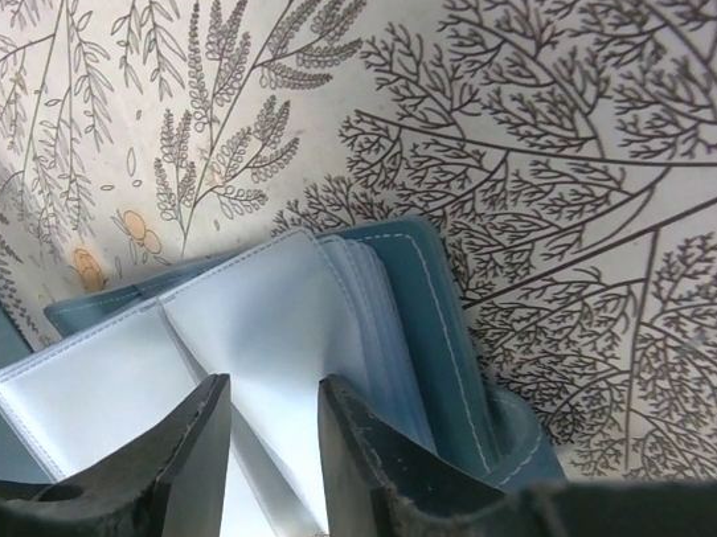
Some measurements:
[INFO] the floral cloth at (70, 135) offset left or right of the fingertips: Left by 6.2cm
[INFO] jaw tips to the floral cloth at (70, 135) forward along the tool axis: 7.0cm
